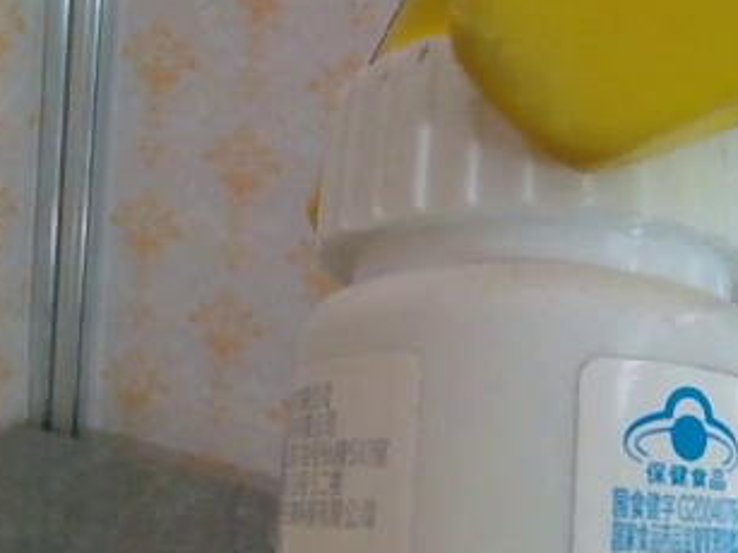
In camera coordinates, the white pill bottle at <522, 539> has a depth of 0.061 m.
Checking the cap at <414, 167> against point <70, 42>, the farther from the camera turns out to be point <70, 42>.
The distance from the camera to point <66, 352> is 0.759 m.
